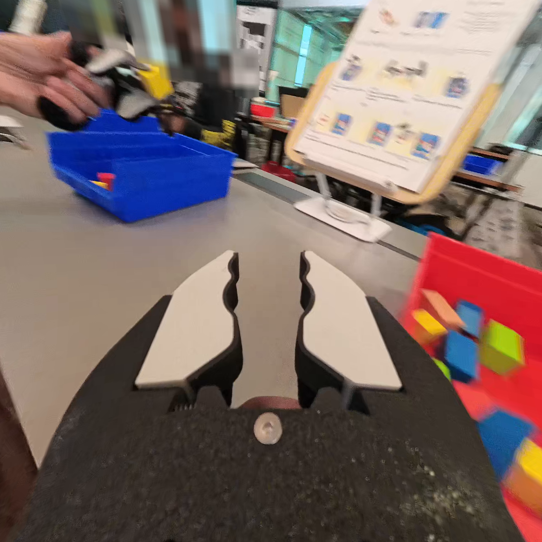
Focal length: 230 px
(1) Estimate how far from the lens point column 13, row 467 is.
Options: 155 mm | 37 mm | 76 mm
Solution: 155 mm
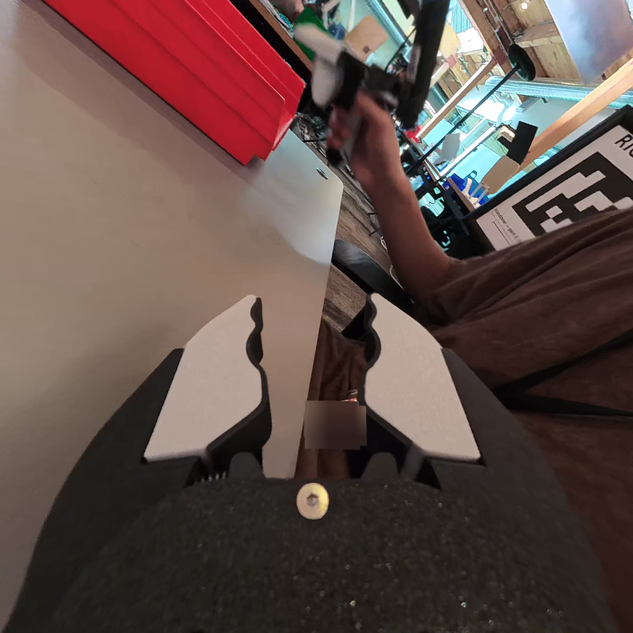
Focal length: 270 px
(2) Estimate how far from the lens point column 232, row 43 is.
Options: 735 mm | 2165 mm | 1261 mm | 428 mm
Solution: 428 mm
